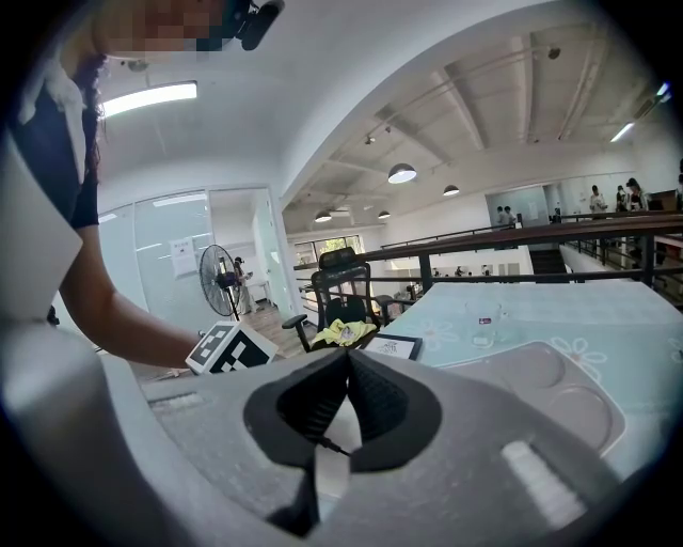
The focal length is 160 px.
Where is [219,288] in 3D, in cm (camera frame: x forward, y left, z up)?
(164.5, 151.8, -23.3)

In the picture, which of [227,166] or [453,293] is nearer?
[453,293]

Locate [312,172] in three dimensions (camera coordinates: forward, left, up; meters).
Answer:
(1.886, 0.430, 1.264)

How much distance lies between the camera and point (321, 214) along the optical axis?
15.932 feet

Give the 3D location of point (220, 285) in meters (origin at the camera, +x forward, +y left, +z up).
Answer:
(1.534, 1.397, -0.180)

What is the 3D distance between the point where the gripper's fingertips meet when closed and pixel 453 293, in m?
0.737

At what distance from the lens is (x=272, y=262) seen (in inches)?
110.51

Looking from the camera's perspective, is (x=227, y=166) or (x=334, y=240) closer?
(x=227, y=166)

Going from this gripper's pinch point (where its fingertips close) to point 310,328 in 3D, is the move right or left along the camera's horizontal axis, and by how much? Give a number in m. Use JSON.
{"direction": "left", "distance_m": 0.564}

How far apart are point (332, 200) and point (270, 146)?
11.577 feet

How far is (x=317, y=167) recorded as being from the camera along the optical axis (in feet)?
5.858

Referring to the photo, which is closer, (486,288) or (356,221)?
(486,288)

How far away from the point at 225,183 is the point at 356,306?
254.0cm

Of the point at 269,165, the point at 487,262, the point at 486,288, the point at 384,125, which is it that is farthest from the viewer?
the point at 487,262

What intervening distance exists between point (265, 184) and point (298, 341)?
2.505 m

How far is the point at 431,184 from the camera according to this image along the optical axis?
5.221 meters

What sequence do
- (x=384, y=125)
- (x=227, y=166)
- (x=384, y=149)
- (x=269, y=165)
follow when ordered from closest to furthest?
(x=227, y=166)
(x=269, y=165)
(x=384, y=125)
(x=384, y=149)

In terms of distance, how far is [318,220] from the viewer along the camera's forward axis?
4884 mm

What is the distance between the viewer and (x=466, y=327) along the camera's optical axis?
387mm

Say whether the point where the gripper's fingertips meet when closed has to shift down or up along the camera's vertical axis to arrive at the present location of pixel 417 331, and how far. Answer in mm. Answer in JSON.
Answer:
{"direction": "down", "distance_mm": 134}

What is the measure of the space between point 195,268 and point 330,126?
92.72 inches

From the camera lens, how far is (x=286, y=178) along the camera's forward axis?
7.172 feet

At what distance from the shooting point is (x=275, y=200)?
93.79 inches

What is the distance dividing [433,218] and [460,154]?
2.541 m

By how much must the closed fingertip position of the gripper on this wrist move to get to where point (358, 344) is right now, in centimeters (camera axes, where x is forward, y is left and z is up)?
(92.5, -9.4, -45.5)

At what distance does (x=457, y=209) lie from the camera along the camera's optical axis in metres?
5.029

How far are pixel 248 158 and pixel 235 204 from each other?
0.828 metres
